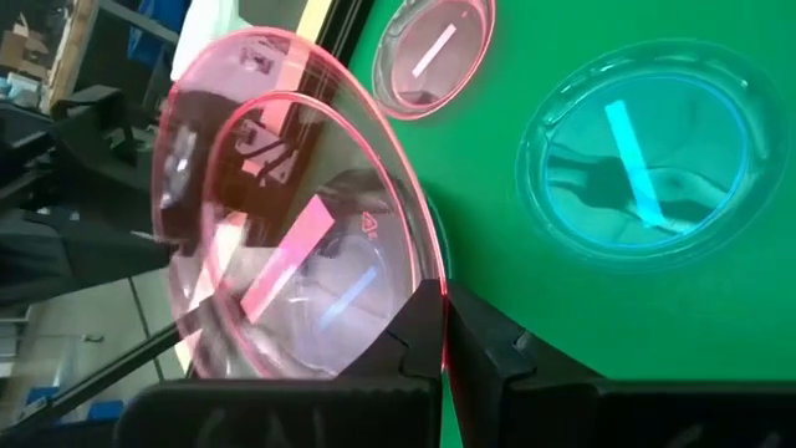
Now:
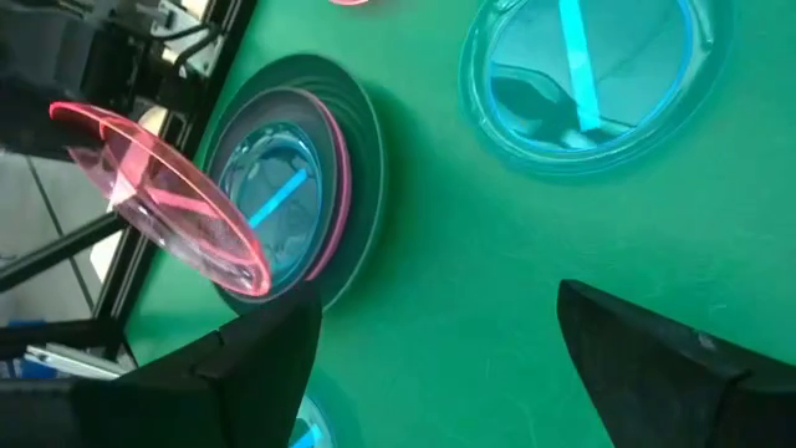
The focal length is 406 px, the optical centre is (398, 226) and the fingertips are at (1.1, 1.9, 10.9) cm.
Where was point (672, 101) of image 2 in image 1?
[728, 208]
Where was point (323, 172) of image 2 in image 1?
[393, 268]
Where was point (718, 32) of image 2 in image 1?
[773, 151]
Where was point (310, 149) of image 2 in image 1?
[378, 249]
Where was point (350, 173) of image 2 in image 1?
[420, 263]
